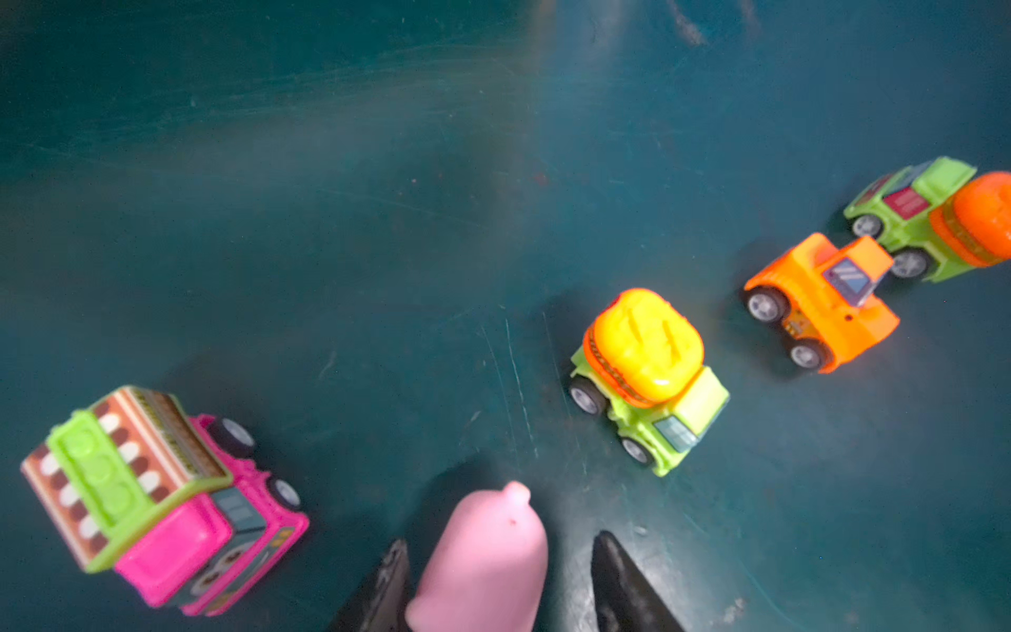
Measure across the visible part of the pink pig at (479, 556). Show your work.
Physical size: about 2.9 cm
Edge pixels: (432, 556), (547, 556)
Apparent size = 547 - 432 = 115 px
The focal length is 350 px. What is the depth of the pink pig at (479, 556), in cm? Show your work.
Depth = focal length * physical size / apparent size = 350 * 2.9 / 115 = 8.8 cm
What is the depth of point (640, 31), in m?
0.191
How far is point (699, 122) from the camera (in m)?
0.176
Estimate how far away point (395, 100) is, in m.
0.157
